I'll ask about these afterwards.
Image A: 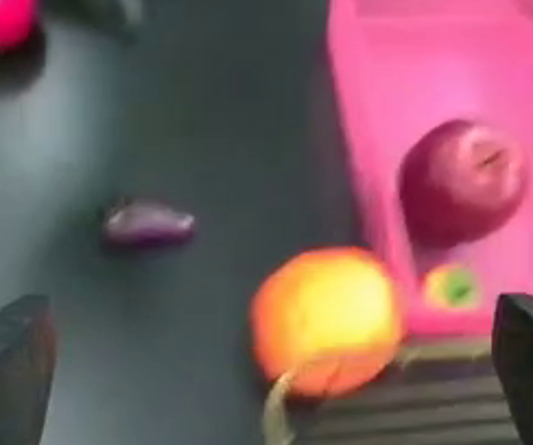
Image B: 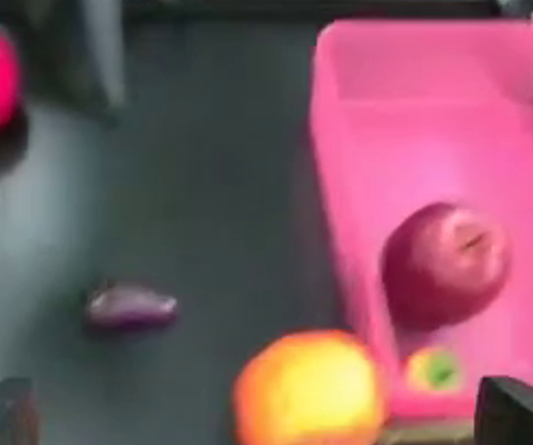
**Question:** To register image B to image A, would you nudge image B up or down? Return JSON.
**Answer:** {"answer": "up"}

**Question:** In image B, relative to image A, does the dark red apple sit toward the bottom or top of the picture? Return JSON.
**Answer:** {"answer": "bottom"}

